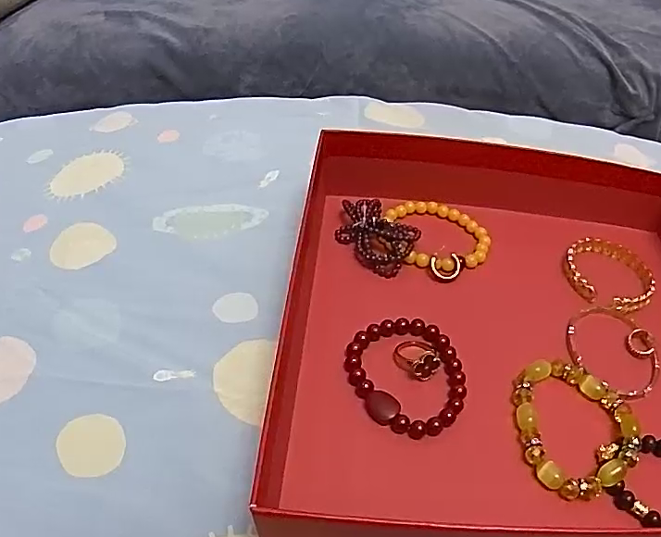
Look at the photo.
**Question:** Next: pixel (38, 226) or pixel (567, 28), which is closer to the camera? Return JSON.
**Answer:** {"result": "pixel (38, 226)"}

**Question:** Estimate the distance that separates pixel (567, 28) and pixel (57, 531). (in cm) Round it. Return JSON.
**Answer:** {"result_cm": 97}

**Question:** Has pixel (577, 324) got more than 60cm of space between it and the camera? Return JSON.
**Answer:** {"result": false}

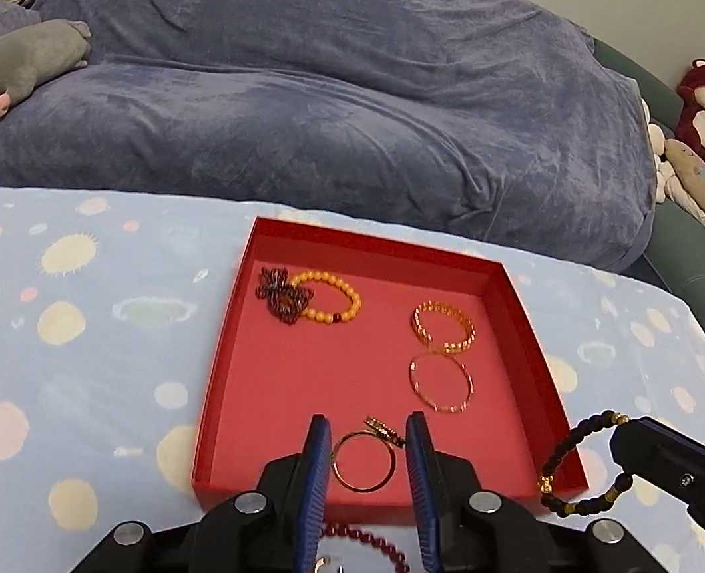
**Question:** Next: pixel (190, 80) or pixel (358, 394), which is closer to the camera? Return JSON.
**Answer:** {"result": "pixel (358, 394)"}

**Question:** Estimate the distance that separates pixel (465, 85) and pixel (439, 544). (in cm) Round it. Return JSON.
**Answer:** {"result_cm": 129}

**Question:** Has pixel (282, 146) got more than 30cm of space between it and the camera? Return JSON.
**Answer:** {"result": true}

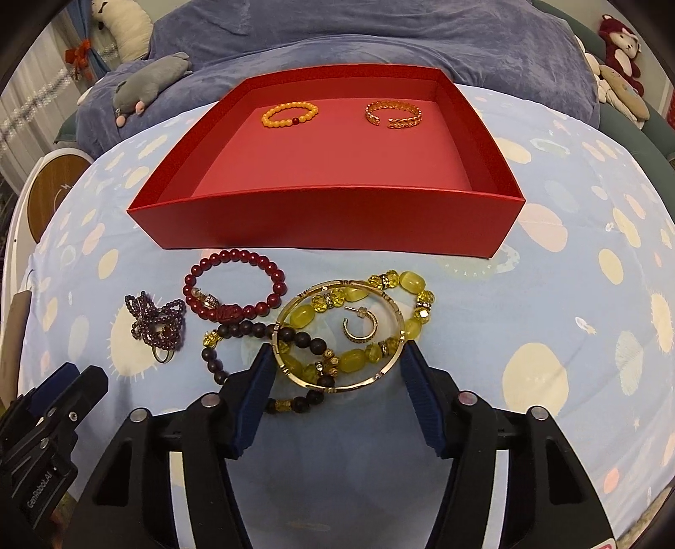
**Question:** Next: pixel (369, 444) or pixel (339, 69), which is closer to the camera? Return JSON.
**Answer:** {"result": "pixel (369, 444)"}

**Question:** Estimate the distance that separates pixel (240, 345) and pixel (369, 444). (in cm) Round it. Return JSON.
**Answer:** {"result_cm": 8}

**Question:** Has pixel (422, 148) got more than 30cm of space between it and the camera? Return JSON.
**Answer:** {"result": false}

